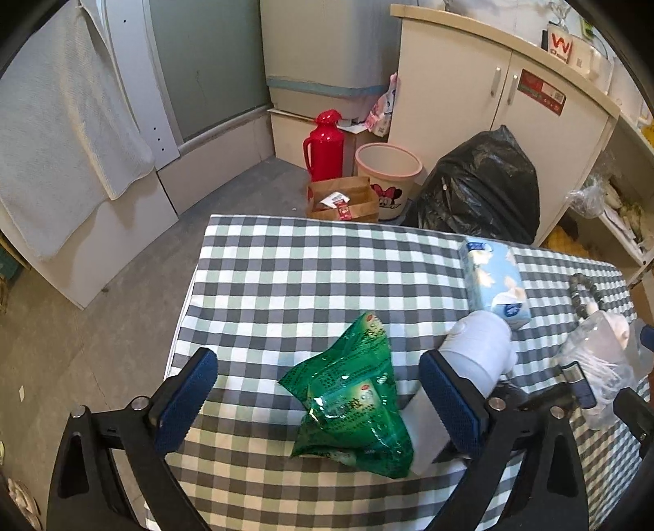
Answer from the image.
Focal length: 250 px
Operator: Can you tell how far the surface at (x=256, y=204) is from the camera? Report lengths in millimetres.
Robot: 1002 mm.
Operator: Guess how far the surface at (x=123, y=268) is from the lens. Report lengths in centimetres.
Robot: 84.8 cm.
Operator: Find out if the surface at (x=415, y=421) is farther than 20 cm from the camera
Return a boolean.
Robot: False
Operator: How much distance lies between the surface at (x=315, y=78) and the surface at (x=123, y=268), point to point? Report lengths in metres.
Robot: 1.081 m.
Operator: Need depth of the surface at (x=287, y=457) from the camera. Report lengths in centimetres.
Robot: 11.5 cm.
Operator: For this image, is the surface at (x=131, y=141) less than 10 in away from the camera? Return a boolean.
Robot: False
